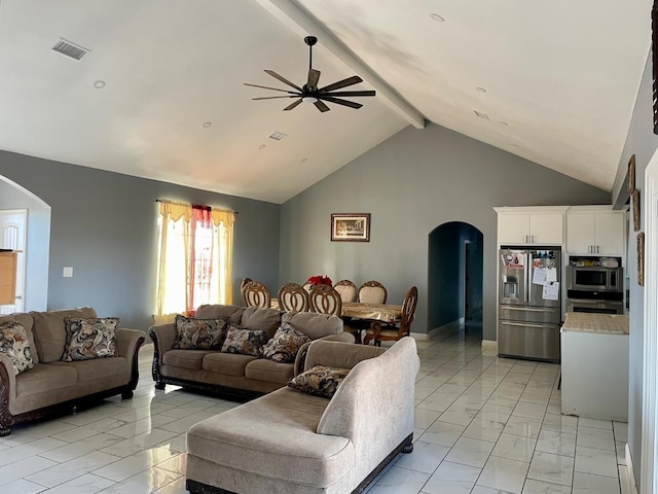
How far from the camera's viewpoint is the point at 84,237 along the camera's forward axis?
6.31 meters

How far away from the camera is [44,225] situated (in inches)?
235

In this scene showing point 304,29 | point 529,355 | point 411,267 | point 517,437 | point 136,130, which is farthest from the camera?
point 411,267

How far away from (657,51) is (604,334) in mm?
3410

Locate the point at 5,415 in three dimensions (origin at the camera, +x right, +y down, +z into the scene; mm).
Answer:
(-2558, 1330, 3811)

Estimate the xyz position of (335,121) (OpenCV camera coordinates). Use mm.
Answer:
(108, -2013, 7762)

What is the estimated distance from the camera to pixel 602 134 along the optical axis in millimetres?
4258

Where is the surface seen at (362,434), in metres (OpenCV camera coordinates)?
(0.20, 1.10, 2.83)

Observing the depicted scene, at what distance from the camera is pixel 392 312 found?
646 cm

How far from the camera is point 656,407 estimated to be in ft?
7.43

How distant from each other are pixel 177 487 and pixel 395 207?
6783mm

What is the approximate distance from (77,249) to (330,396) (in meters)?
4.37

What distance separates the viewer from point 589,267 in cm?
682

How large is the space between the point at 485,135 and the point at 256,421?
599 cm

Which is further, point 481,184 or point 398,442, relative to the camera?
point 481,184

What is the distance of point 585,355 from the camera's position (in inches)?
180

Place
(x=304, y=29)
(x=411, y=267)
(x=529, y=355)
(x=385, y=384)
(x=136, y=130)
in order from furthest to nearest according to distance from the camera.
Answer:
(x=411, y=267)
(x=529, y=355)
(x=136, y=130)
(x=304, y=29)
(x=385, y=384)

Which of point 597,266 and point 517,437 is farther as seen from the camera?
point 597,266

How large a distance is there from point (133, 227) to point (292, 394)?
14.6ft

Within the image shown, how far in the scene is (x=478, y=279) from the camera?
42.1 ft

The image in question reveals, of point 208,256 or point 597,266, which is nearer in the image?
point 597,266

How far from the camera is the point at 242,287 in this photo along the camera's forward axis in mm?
7832

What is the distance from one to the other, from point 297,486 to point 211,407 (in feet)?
8.05
